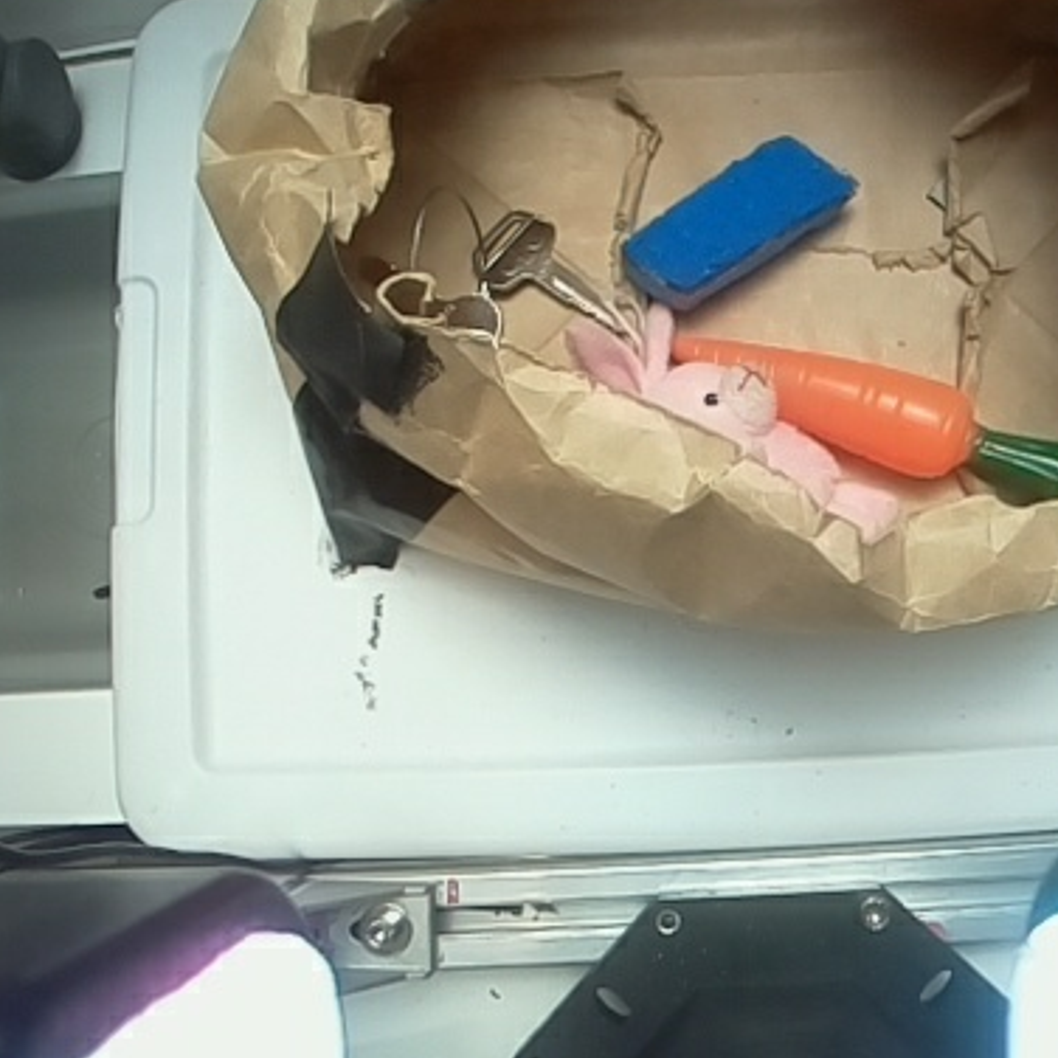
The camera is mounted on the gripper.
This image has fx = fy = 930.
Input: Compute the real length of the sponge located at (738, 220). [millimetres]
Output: 72 mm
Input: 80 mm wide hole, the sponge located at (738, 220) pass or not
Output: yes
